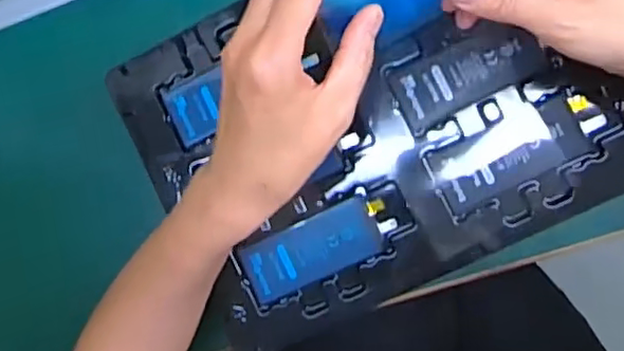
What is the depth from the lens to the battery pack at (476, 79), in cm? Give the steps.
Edge pixels: (401, 110), (534, 38)
Real span across the line of sight ≈ 10.1 cm
Span in the image = √((534 − 401)² + (110 − 38)²) = 151 px
Focal length ≈ 660 px
Depth = focal length × real span ÷ span in the image = 660 × 10.1 ÷ 151 = 44.1 cm
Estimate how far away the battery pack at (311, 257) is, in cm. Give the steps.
Edge pixels: (243, 268), (381, 205)
Real span across the line of sight ≈ 10.7 cm
Span in the image = √((381 − 243)² + (268 − 205)²) = 152 px
Depth = focal length × real span ÷ span in the image = 660 × 10.7 ÷ 152 = 46.5 cm
